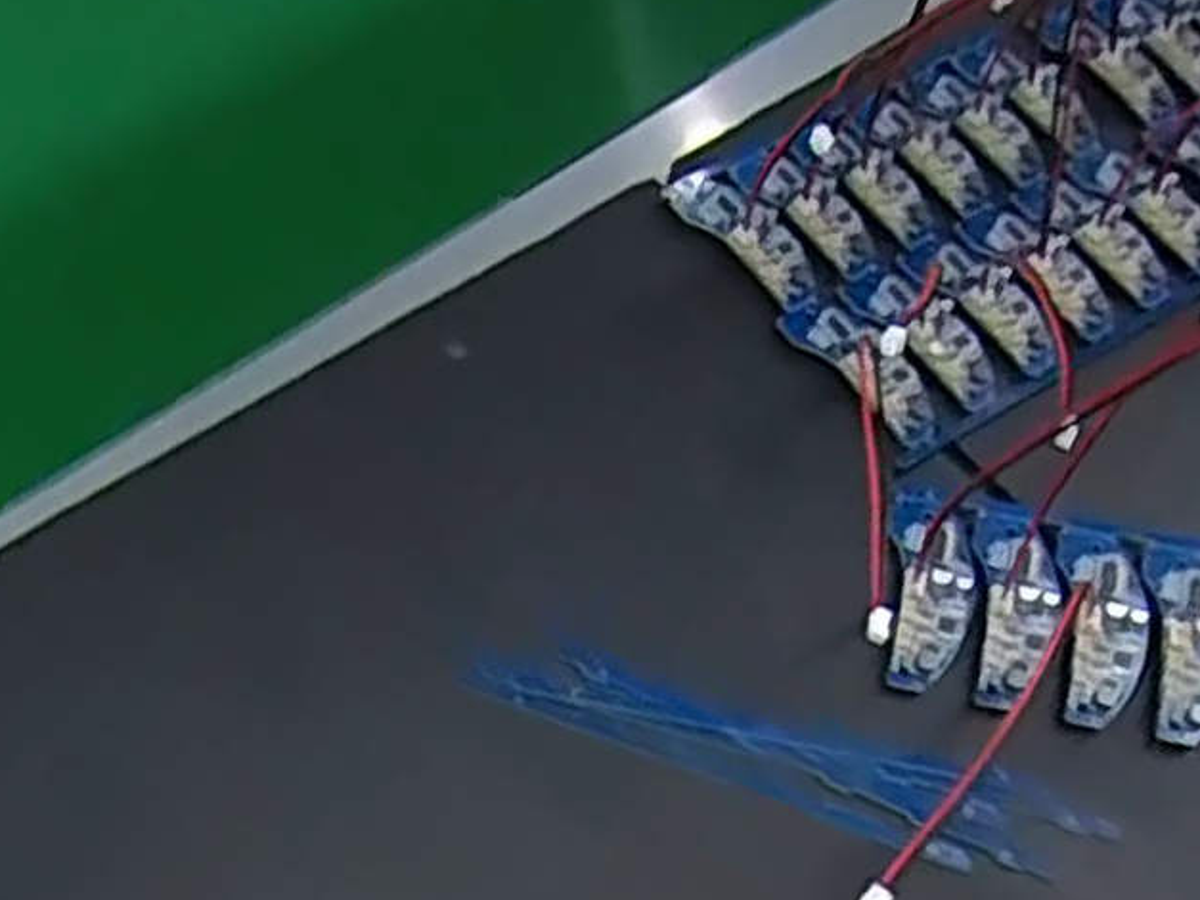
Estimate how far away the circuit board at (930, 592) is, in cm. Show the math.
Edge pixels: (931, 489), (921, 694)
Physical size ≈ 6.3 cm
Size in pixels = √((931 - 921)² + (694 - 489)²) = 205 px
Focal length ≈ 1440 px
Distance from the camera = focal length · physical size / size in pixels = 1440 · 6.3 / 205 = 44.3 cm
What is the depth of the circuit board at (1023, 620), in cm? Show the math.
Edge pixels: (1000, 505), (996, 713)
Physical size ≈ 6.3 cm
Size in pixels = √((1000 - 996)² + (713 - 505)²) = 208 px
Distance from the camera = focal length · physical size / size in pixels = 1440 · 6.3 / 208 = 43.6 cm
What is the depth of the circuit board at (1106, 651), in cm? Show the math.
Edge pixels: (1113, 549), (1101, 731)
Physical size ≈ 5.5 cm
Size in pixels = √((1113 - 1101)² + (731 - 549)²) = 182 px
Distance from the camera = focal length · physical size / size in pixels = 1440 · 5.5 / 182 = 43.5 cm
